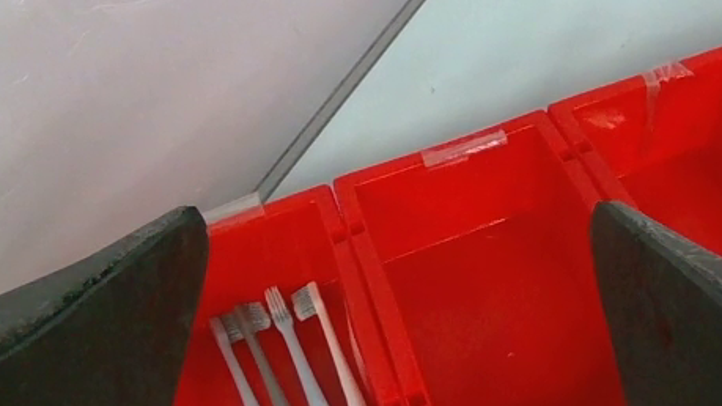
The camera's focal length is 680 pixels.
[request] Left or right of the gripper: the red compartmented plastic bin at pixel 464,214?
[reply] Right, as far as I can tell.
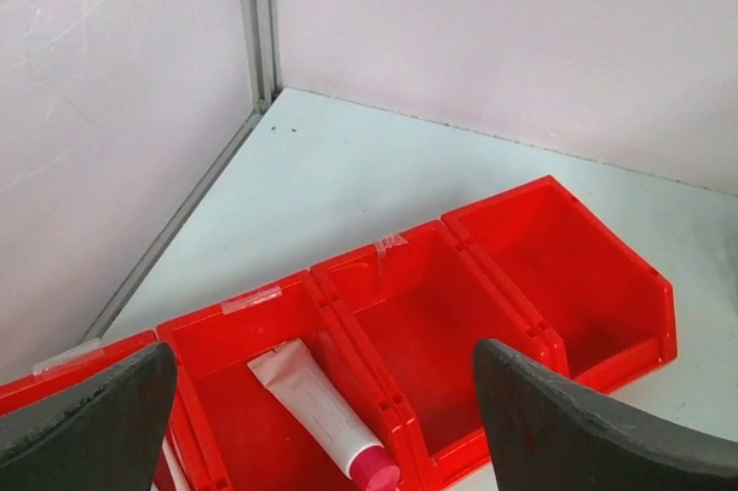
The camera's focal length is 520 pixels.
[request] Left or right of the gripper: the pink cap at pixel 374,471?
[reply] Right, as far as I can tell.
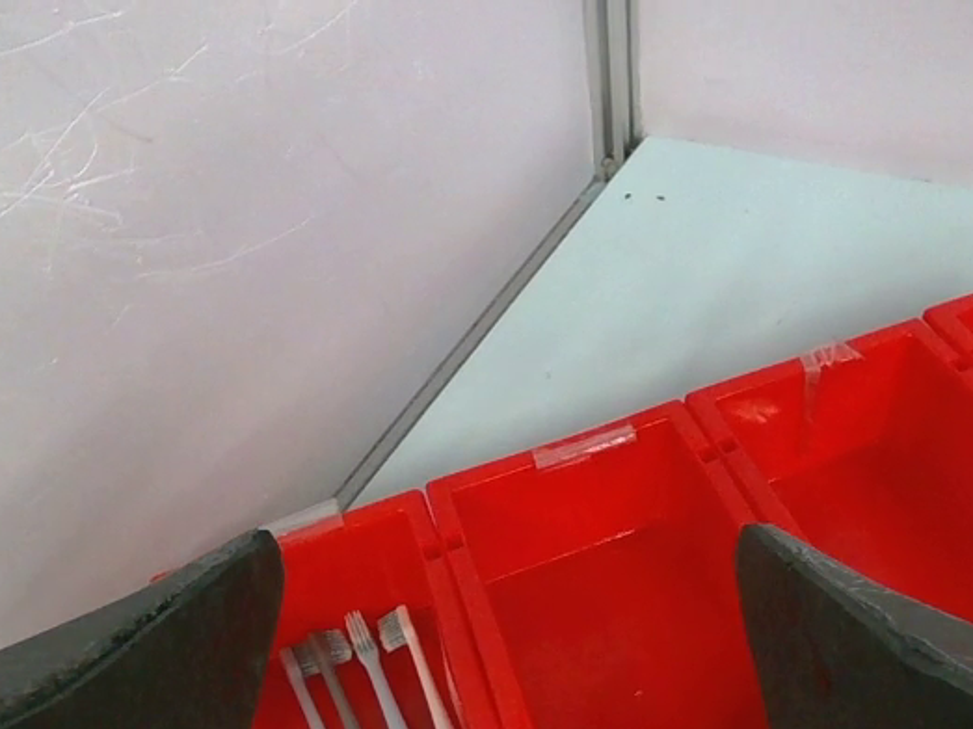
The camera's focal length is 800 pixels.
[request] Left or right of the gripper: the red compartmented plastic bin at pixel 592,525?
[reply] Right, as far as I can tell.
